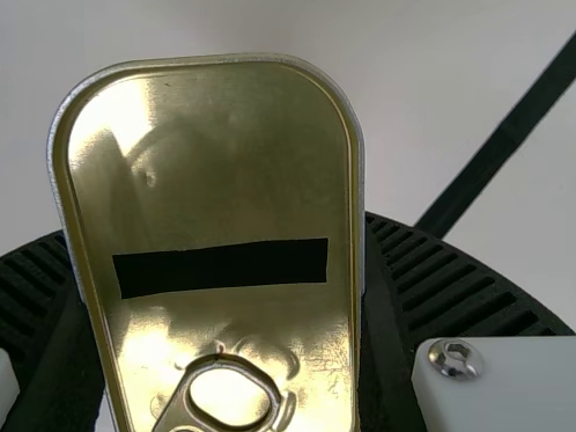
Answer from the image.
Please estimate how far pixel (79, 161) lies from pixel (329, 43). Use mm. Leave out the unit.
194
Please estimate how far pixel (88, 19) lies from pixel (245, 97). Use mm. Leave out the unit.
191
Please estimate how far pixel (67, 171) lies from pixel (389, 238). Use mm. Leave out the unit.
69
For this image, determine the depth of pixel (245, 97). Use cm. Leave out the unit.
8.1
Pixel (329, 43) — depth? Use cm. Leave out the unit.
24.5
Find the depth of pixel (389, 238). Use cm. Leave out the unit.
10.4
